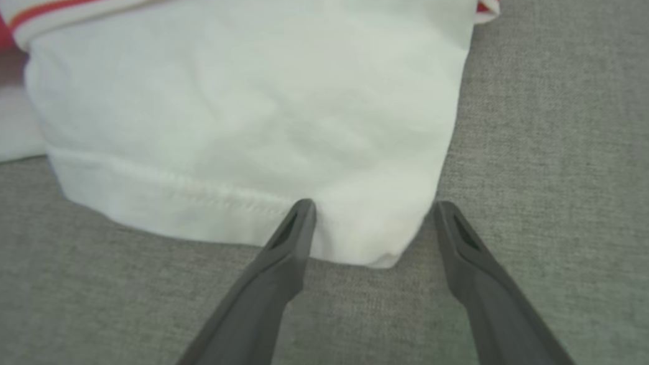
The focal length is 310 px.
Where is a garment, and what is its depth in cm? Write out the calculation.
Position in the image: (224, 109)
Edges: (36, 114), (454, 114)
Size in pixels = 454 - 36 = 418 px
Physical size ≈ 12.4 cm
Depth = focal length * physical size / size in pixels = 310 * 12.4 / 418 = 9.2 cm
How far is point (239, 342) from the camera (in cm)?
6.0
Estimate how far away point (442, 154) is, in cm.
10.1
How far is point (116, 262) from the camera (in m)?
0.10
